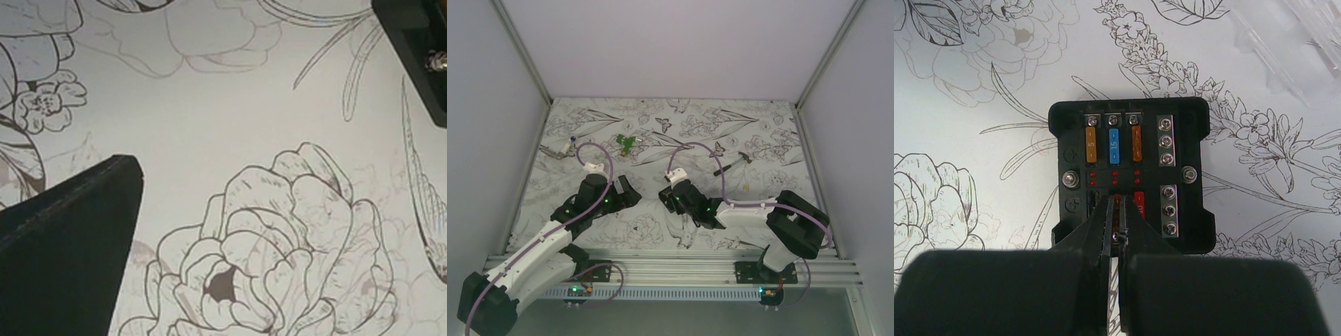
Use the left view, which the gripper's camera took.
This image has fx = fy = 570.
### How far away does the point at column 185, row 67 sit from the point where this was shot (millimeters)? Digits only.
224

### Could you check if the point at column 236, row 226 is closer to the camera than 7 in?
Nope

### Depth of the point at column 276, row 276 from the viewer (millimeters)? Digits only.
262

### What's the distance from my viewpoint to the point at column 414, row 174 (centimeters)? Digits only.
28.6

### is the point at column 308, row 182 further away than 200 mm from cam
Yep

